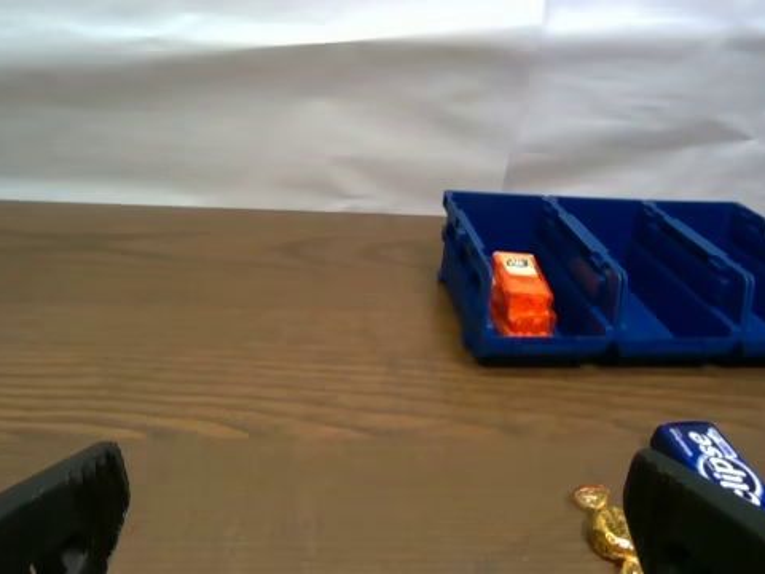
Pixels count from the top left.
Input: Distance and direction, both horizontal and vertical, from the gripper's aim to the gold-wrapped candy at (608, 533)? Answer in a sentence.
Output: To line the gripper up with the gold-wrapped candy at (608, 533), it should move 120 mm right and 161 mm down.
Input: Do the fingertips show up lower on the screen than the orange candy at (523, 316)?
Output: Yes.
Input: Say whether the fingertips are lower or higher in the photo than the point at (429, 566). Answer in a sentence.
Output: The fingertips are higher in the photo.
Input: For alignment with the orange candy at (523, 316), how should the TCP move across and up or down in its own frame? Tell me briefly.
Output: Go 106 mm right and 127 mm down.
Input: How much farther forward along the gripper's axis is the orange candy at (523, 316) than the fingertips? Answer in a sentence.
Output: The fingertips would draw even with the orange candy at (523, 316) after a forward move of 290 mm.
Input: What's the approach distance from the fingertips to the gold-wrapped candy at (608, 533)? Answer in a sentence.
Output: In the pointing direction, the distance still to close between the jaws and the gold-wrapped candy at (608, 533) is 121 mm.
